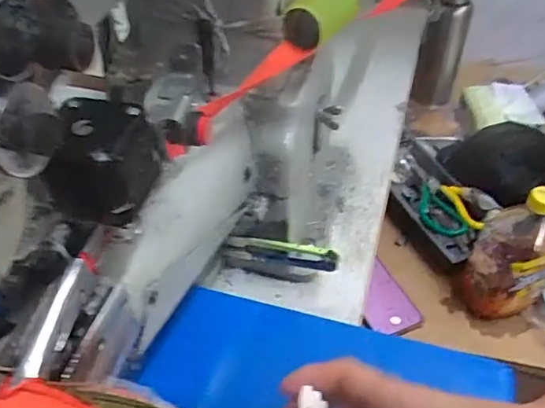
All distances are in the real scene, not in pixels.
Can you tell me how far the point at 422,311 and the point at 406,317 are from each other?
0.129ft

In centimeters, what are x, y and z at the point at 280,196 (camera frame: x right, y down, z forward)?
(0.7, -0.6, 43.9)

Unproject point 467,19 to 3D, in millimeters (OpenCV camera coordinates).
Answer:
(355, -337, 992)

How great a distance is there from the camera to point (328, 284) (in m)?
0.504

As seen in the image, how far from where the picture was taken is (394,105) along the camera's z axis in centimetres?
70.2

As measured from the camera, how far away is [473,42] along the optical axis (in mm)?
1349

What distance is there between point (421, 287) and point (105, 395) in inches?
24.96

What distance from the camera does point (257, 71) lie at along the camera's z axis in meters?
0.366

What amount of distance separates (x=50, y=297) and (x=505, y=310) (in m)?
0.639

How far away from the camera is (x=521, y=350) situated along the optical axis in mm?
727

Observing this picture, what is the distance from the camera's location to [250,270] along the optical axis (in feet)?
1.697

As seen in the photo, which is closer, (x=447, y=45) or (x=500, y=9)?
(x=447, y=45)

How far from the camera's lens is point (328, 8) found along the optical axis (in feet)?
1.273

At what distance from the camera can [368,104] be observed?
0.687 metres

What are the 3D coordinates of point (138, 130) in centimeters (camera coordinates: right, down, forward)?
(-6.1, -3.3, 24.6)

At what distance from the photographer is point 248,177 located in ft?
1.371

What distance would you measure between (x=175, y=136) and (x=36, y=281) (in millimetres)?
108

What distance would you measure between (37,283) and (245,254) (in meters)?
0.237

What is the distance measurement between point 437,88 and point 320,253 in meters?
0.727

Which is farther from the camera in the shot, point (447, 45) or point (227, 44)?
point (447, 45)

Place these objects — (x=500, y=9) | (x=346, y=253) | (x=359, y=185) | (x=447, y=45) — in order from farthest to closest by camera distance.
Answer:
(x=500, y=9)
(x=447, y=45)
(x=359, y=185)
(x=346, y=253)

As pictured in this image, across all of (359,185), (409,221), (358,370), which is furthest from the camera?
(409,221)

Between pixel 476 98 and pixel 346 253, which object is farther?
pixel 476 98
